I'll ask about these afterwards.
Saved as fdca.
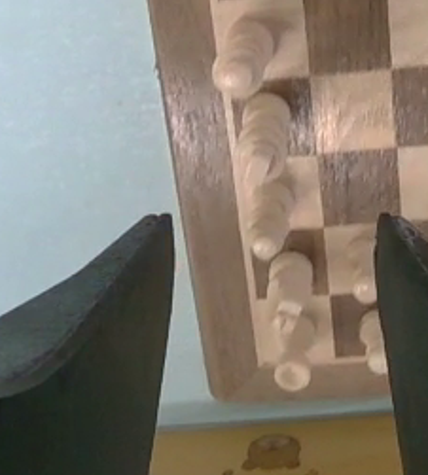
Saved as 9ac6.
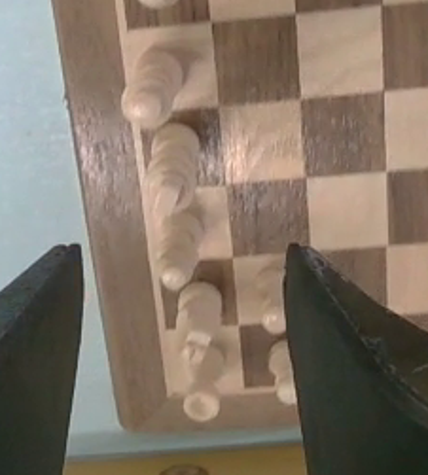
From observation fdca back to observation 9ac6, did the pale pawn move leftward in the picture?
yes
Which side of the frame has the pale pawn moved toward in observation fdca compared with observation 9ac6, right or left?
right
